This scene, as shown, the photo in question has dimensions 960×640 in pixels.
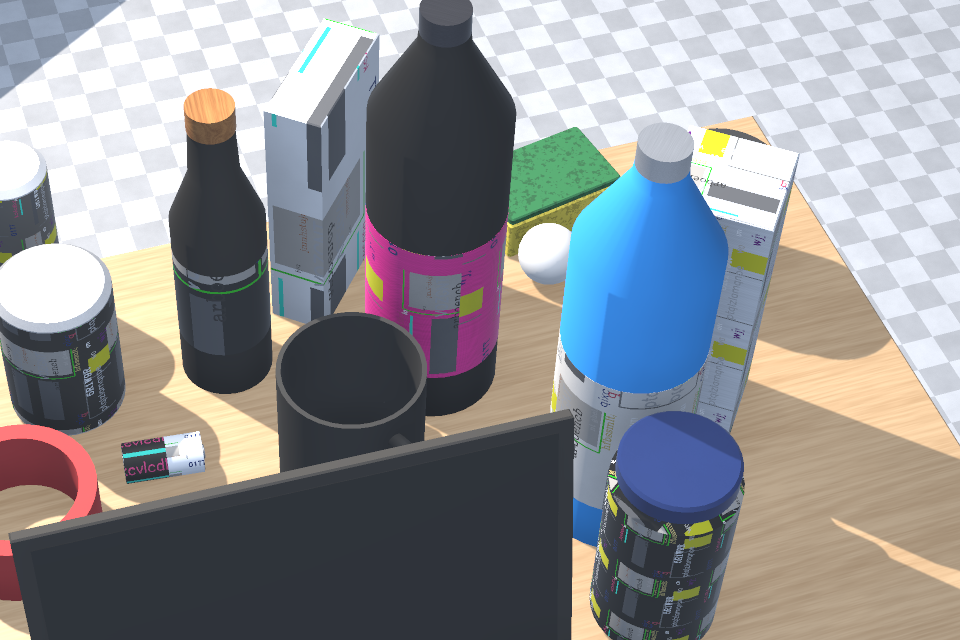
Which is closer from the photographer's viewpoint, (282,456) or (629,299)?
(629,299)

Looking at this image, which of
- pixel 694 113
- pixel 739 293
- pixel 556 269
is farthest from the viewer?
pixel 694 113

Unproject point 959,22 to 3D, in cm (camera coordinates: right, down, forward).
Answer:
(65.4, -40.6, 277.8)

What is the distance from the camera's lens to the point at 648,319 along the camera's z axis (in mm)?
1111

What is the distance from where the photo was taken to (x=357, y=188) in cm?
135.7

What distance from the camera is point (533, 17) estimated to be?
107.97 inches

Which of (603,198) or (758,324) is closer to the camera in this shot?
(603,198)

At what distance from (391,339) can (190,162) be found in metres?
0.163

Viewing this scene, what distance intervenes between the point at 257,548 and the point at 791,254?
1.735 ft

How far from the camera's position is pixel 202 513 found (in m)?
1.056

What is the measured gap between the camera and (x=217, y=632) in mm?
1109

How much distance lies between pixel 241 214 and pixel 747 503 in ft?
1.218

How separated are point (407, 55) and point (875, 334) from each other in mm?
430

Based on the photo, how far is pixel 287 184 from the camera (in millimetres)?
1289

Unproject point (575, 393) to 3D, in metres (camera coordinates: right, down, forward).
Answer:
(0.056, 0.043, 1.185)

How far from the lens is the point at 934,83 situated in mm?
2693

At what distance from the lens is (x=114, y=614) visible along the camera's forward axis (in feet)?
3.537

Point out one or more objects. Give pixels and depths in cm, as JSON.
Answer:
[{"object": "ball", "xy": [545, 253], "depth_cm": 138.9}, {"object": "jar", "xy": [666, 528], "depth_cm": 112.7}]
